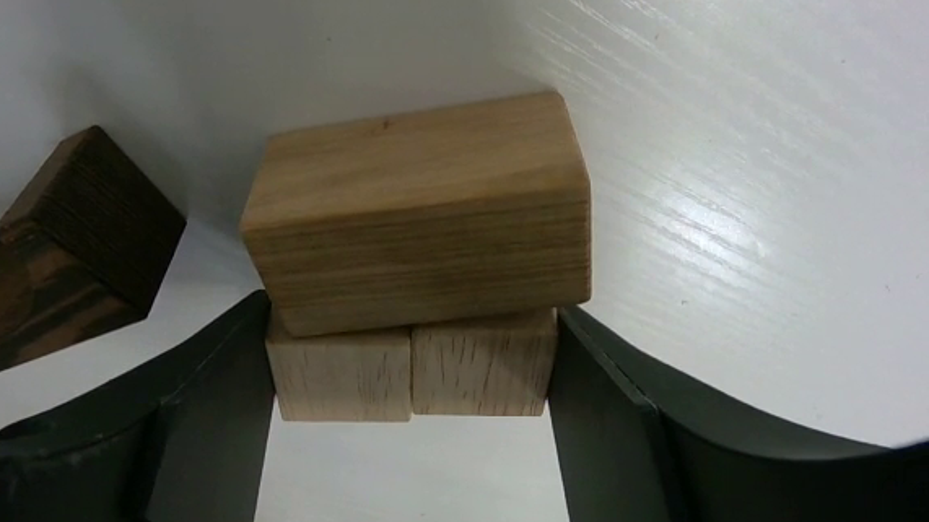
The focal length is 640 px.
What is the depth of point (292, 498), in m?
0.23
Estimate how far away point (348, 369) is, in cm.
13.0
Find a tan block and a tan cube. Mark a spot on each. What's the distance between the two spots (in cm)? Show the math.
Tan block: pixel (475, 366), depth ≈ 13.0 cm
Tan cube: pixel (449, 212), depth ≈ 10.5 cm
Gap across the image ≈ 3.2 cm
Depth gap = 13.0 - 10.5 = 2.5 cm
Total distance = sqrt(gap across the image^2 + depth gap^2) = sqrt(3.2^2 + 2.5^2) = 4.1 cm
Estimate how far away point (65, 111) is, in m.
0.13
